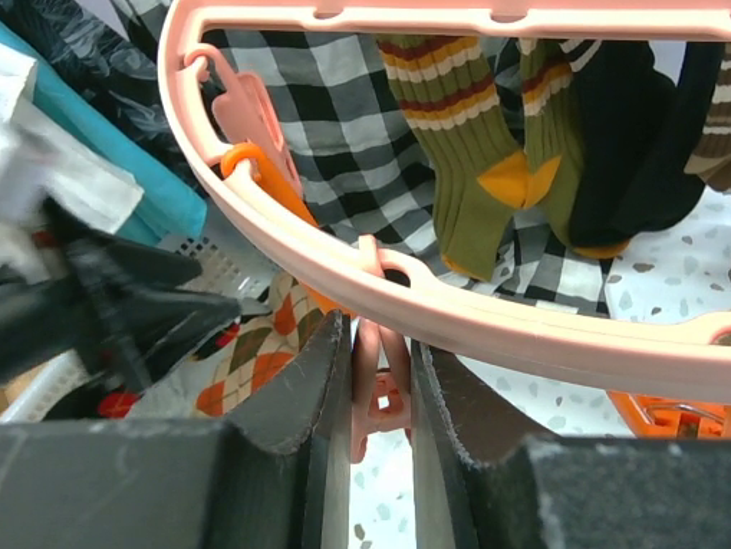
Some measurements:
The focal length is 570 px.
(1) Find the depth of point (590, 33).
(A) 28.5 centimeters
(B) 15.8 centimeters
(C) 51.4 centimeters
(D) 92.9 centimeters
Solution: B
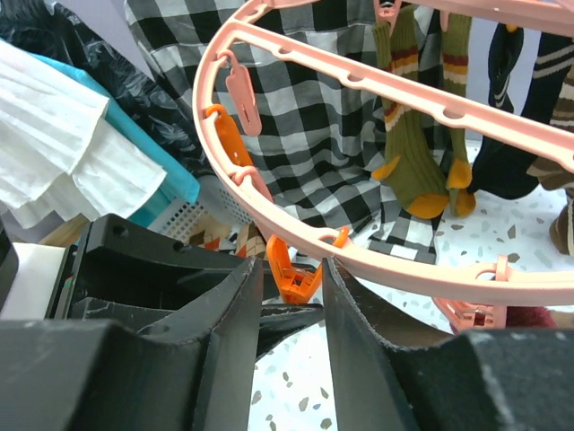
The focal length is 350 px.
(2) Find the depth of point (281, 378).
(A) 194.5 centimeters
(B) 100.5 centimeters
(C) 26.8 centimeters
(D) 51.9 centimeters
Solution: D
